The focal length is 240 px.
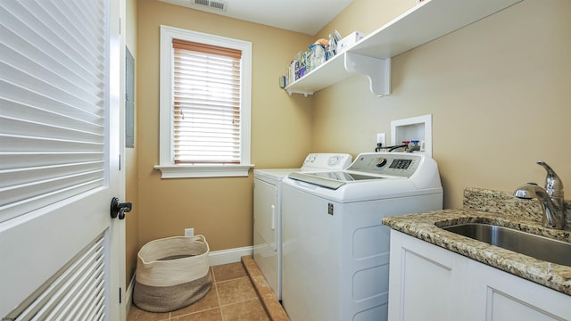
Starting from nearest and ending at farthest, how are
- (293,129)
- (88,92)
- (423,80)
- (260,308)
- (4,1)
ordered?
(4,1) < (88,92) < (423,80) < (260,308) < (293,129)

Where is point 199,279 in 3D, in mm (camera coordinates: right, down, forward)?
(-682, 944, 1869)

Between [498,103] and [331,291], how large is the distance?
4.00 ft

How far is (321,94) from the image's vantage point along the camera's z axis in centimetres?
261

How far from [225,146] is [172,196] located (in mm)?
685

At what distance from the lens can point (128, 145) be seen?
1717 mm

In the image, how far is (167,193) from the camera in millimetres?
2211

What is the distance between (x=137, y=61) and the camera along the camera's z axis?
6.77ft

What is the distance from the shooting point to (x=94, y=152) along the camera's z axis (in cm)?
77

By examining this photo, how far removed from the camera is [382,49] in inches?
62.0

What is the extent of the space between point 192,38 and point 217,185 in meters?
1.43

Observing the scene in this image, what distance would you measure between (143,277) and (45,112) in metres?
1.64

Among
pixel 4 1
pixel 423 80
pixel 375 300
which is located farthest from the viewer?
pixel 423 80

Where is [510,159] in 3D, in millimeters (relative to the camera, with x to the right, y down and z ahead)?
(1054, -6, 1104)

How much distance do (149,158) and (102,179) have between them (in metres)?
1.44

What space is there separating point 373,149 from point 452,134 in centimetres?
60

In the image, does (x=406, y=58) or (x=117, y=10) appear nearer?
(x=117, y=10)

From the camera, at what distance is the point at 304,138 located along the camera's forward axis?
2752 millimetres

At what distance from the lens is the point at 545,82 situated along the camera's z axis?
3.27ft

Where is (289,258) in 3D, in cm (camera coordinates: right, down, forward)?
(3, 65, 158)

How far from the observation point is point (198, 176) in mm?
2314

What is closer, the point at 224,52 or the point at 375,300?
the point at 375,300

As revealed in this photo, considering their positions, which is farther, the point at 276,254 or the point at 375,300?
the point at 276,254
